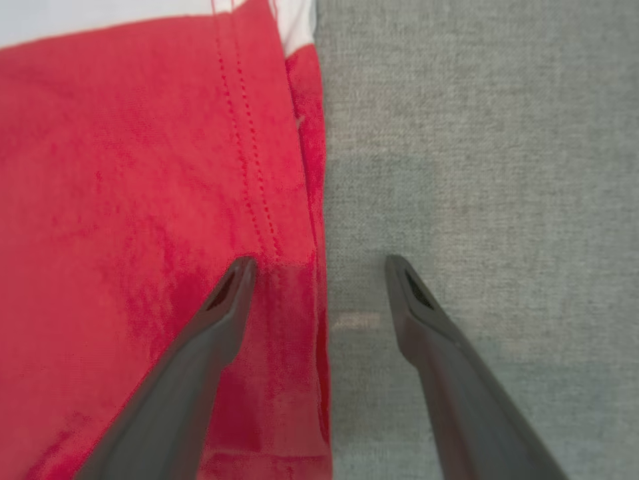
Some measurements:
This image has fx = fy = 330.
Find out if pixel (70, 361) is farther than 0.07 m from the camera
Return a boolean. true
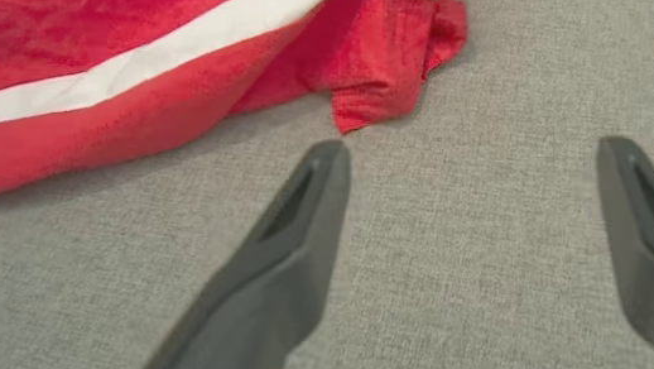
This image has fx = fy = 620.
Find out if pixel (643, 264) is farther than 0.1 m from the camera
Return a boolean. false
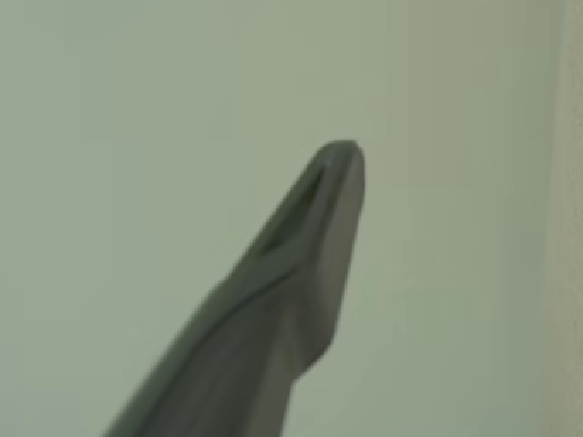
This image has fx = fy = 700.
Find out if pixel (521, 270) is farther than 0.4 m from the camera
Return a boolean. true
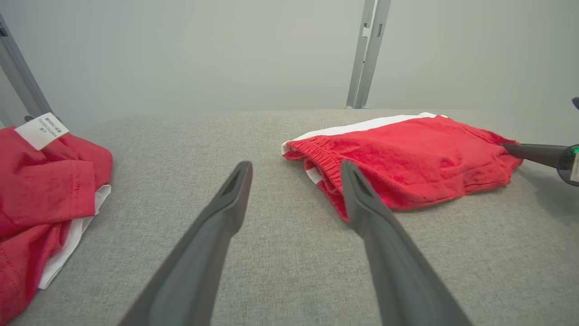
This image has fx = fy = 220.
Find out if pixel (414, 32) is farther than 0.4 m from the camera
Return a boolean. true
